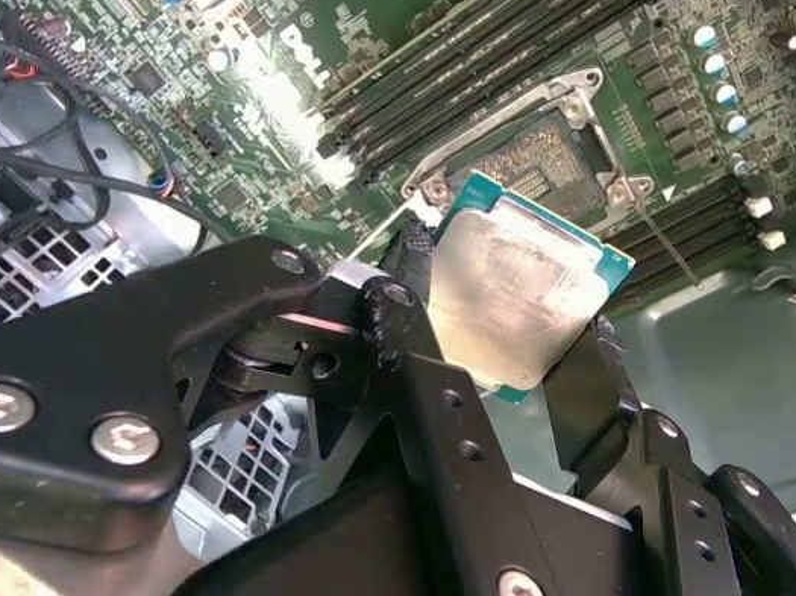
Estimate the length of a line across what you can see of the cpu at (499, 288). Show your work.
Actual size ≈ 4.2 cm
Opposite edges: (432, 250), (579, 334)
Size in the image = √((579 - 432)² + (334 - 250)²) = 169 px
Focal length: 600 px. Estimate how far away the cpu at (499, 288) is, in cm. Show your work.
Depth = focal length × actual size / size in the image = 600 × 4.2 / 169 = 14.9 cm
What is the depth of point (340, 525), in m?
0.07
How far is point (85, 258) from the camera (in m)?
0.30
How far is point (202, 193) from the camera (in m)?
0.29
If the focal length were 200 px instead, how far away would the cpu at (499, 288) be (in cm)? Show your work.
Depth = focal length × actual size / size in the image = 200 × 4.2 / 169 = 5.0 cm
